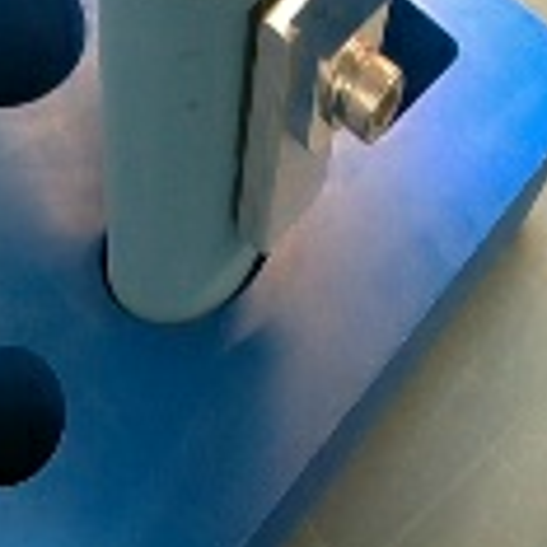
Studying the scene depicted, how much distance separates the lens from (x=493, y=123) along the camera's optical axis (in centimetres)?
19.8

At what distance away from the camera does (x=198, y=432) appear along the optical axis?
0.459 ft

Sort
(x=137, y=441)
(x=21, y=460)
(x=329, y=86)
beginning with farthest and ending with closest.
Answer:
(x=21, y=460) > (x=137, y=441) > (x=329, y=86)

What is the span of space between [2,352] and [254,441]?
5.1cm

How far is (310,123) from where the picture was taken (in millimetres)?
118

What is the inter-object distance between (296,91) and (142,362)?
5.5cm

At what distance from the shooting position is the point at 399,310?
0.539ft

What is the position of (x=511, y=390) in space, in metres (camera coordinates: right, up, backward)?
(0.068, -0.025, -0.223)

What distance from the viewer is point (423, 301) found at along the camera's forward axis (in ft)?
0.547

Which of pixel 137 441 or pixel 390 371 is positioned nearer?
pixel 137 441

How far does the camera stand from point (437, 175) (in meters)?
0.185

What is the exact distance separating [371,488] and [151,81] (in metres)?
0.117

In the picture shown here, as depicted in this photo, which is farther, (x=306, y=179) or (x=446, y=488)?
(x=446, y=488)

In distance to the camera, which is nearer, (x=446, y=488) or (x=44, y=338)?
(x=44, y=338)

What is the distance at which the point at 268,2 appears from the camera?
11.0cm

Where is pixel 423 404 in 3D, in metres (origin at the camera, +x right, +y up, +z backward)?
(0.041, -0.028, -0.214)

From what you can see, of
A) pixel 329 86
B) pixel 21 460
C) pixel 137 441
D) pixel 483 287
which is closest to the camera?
pixel 329 86

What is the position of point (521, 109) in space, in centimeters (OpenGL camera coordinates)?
(6.4, 3.2, -20.3)

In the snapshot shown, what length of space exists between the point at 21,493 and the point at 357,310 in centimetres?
7.6

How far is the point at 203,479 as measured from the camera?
13.6cm

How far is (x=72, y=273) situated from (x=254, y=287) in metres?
0.039

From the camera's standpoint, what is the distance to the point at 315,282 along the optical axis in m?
0.163

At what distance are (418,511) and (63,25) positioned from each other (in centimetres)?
13.7
